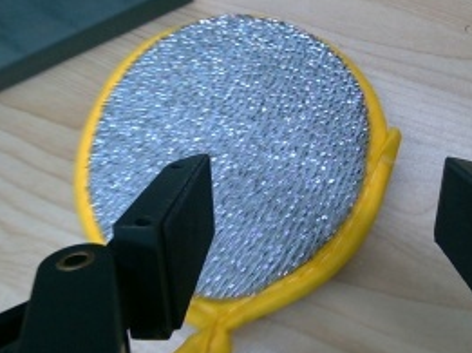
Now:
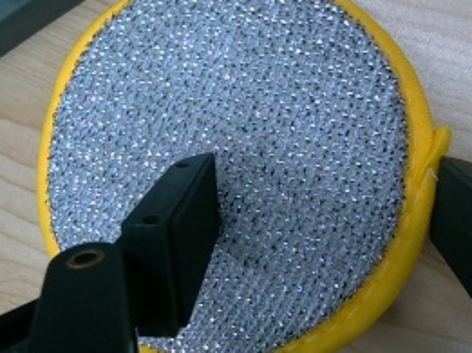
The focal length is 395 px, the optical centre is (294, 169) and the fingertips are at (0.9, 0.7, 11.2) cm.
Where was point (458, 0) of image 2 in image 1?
[402, 53]
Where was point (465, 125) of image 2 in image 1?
[407, 135]
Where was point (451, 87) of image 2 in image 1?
[397, 109]
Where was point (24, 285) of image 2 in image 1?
[35, 256]
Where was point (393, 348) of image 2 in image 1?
[356, 304]
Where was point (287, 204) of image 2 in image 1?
[281, 169]
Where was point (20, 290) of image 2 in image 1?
[30, 261]
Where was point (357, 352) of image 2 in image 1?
[322, 308]
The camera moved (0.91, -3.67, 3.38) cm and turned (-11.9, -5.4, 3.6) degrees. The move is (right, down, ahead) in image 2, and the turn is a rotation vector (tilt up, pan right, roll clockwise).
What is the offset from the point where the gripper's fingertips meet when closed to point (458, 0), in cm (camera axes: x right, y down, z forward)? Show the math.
In image 1: (402, 53)
Lens distortion: small
With the camera's turn undone = (402, 53) rotated by (11.9, 5.4, -3.6) degrees = (444, -58)
Parallax in y = -58 − 0 = -58 px
Pixels from centre = -58 − 169 = -227 px
Depth = (focal length × move down − pixels from centre × move ahead) ÷ parallax = (395 × (-3.67) − (-227) × 3.38) ÷ (-58) = (-1449.65 − (-767.26)) ÷ (-58) = -682.39 ÷ (-58) = 11.8 cm
Right of the camera = (x − centre x) × depth ÷ focal length = (458 − 294) × 11.8 ÷ 395 = 4.9 cm
Down from the camera = (y − centre y) × depth ÷ focal length = (0 − 169) × 11.8 ÷ 395 = -5.0 cm
From the fingertips = (right, down, depth) − fingertips = (4.9, -5.0, 11.8) − (0.9, 0.7, 11.2) = (4.0, -5.7, 0.6) cm
Between the fingers? no
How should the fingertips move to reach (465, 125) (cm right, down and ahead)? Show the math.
In image 1: (407, 135)
Lens distortion: small
With the camera's turn undone = (407, 135) rotated by (11.9, 5.4, -3.6) degrees = (449, 38)
Parallax in y = 38 − 125 = -87 px
Pixels from centre = 38 − 169 = -131 px
Depth = (focal length × move down − pixels from centre × move ahead) ÷ parallax = (395 × (-3.67) − (-131) × 3.38) ÷ (-87) = (-1449.65 − (-442.78)) ÷ (-87) = -1006.87 ÷ (-87) = 11.6 cm
Right of the camera = (x − centre x) × depth ÷ focal length = (465 − 294) × 11.6 ÷ 395 = 5.0 cm
Down from the camera = (y − centre y) × depth ÷ focal length = (125 − 169) × 11.6 ÷ 395 = -1.3 cm
From the fingertips = (right, down, depth) − fingertips = (5.0, -1.3, 11.6) − (0.9, 0.7, 11.2) = (4.1, -2.0, 0.4) cm
Between the fingers? maybe
